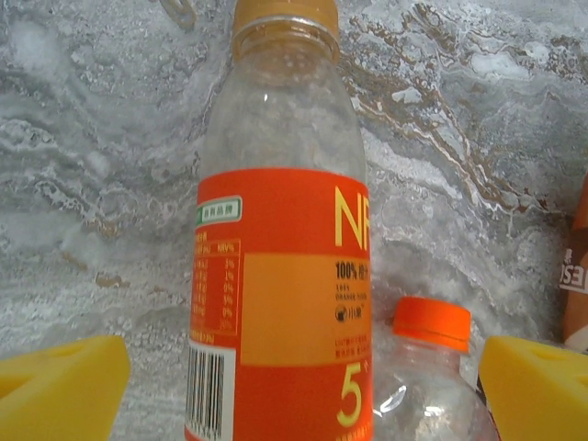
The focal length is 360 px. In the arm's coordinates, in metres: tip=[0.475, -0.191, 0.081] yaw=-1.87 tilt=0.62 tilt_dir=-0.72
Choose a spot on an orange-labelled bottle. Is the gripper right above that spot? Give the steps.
Orange-labelled bottle: pixel (284, 304)
Going straight down, the gripper lands at: (303, 356)
Gap right in the image ~ -0.005 m
Gap up in the image ~ 0.014 m
Image right, in the arm's axes = (cos(yaw), sin(yaw)) = (cos(-1.87), sin(-1.87)) = (-0.295, -0.956)
Image up, in the arm's axes = (-sin(yaw), cos(yaw)) = (0.956, -0.295)
Move = gap right * image right + gap up * image up = -0.005 * (-0.295, -0.956) + 0.014 * (0.956, -0.295) = (0.015, 0.001) m
Target = tip + move = (0.475, -0.191) + (0.015, 0.001) = (0.490, -0.190) m
Length of the move = sqrt(0.015**2 + 0.001**2) = 0.015 m
Lined up (within 0.02 m)? 0.015 < 0.02, so yes
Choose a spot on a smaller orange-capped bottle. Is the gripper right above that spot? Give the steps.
Smaller orange-capped bottle: pixel (430, 332)
Going straight down, the gripper lands at: (303, 356)
Gap right in the image ~ 0.061 m
Gap up in the image ~ -0.003 m
Image right, in the arm's axes = (cos(yaw), sin(yaw)) = (cos(-1.87), sin(-1.87)) = (-0.295, -0.956)
Image up, in the arm's axes = (-sin(yaw), cos(yaw)) = (0.956, -0.295)
Move = gap right * image right + gap up * image up = 0.061 * (-0.295, -0.956) + (-0.003) * (0.956, -0.295) = (-0.021, -0.057) m
Target = tip + move = (0.475, -0.191) + (-0.021, -0.057) = (0.454, -0.248) m
Length of the move = sqrt((-0.021)**2 + (-0.057)**2) = 0.061 m
Lined up (within 0.02 m)? 0.061 >= 0.02, so no
